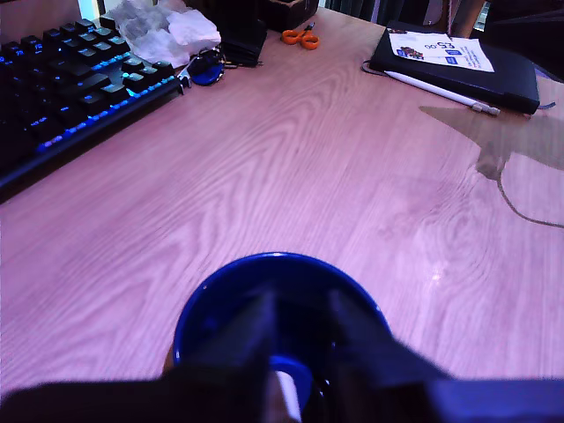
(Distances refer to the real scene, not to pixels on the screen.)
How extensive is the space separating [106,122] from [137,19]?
0.631 ft

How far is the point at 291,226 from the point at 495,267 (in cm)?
16.4

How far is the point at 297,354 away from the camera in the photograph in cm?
22.1

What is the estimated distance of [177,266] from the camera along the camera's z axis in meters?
0.28

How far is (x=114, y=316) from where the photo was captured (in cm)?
24.5

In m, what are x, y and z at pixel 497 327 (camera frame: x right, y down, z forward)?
(0.147, 0.078, 0.277)

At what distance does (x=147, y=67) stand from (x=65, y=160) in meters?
0.12

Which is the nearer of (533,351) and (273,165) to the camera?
(533,351)

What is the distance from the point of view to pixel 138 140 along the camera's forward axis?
0.36 metres

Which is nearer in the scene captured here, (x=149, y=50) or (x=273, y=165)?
(x=273, y=165)

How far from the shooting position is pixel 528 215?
362 mm

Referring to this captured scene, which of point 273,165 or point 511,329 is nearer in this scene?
point 511,329

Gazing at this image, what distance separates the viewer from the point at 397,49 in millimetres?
527

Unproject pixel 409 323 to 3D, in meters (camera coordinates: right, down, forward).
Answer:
(0.084, 0.073, 0.269)

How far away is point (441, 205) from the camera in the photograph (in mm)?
357

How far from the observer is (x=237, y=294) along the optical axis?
17.9 cm

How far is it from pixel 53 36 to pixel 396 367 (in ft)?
1.43

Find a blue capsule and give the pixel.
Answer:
(289,374)
